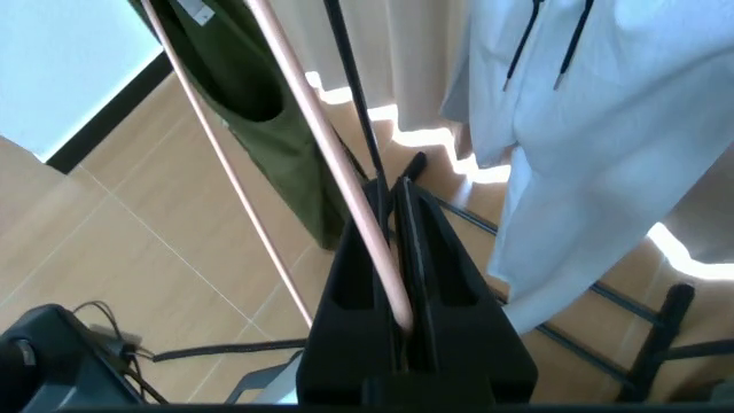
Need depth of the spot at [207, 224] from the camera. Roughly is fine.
~135 centimeters
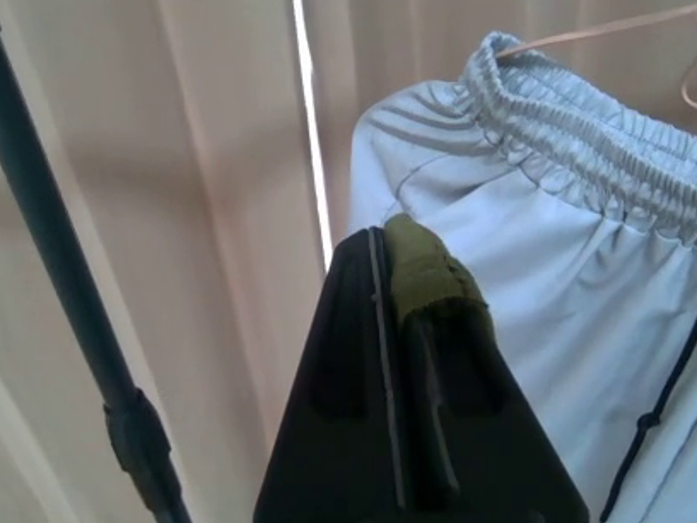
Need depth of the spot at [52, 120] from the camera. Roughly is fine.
~52 centimeters
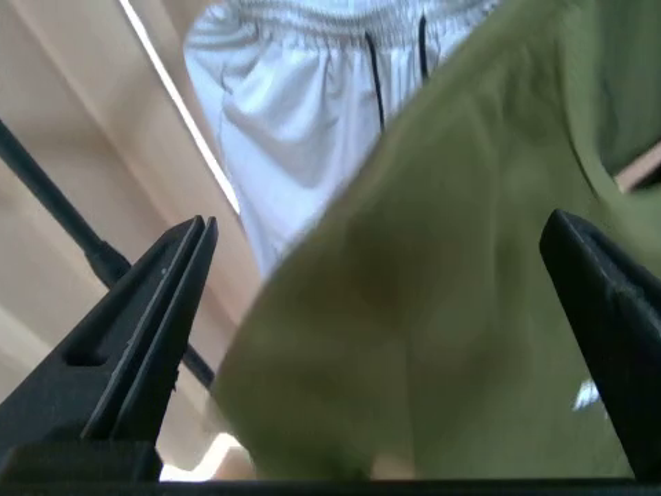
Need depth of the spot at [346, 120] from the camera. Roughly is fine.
~48 centimeters
